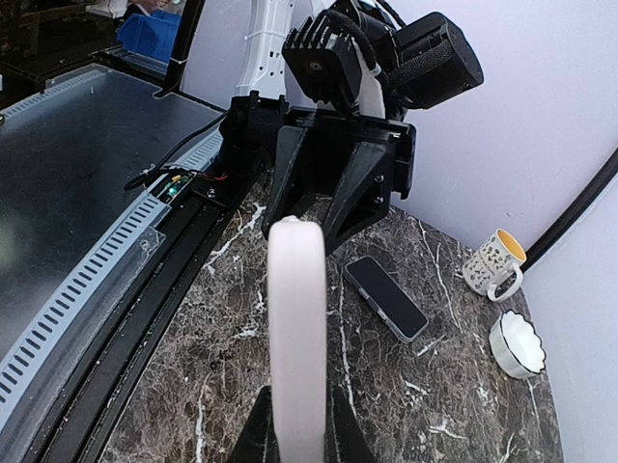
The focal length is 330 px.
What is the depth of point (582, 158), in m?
0.584
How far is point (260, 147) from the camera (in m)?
0.508
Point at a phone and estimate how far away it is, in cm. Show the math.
Location: (365, 275)
Opposite edges: (354, 261), (418, 334)
Apparent size = √((418 - 354)² + (334 - 261)²) = 97 px
Physical size ≈ 14.7 cm
Distance from the camera = focal length · physical size / apparent size = 330 · 14.7 / 97 = 50.0 cm
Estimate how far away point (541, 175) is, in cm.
64.0
